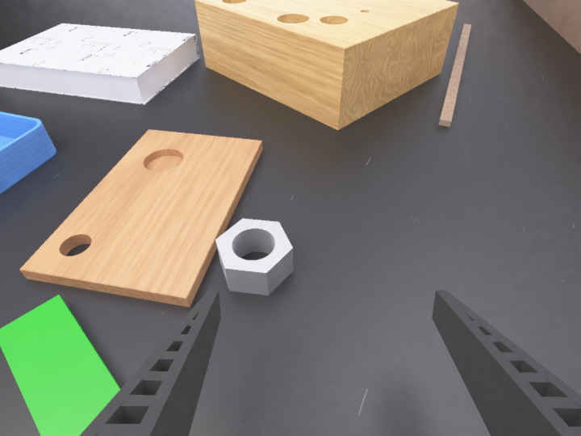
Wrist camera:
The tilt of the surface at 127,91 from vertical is 0 degrees.
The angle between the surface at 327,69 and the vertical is 0 degrees.
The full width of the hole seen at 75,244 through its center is 18 millimeters.
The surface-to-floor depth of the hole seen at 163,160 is 6 millimeters.
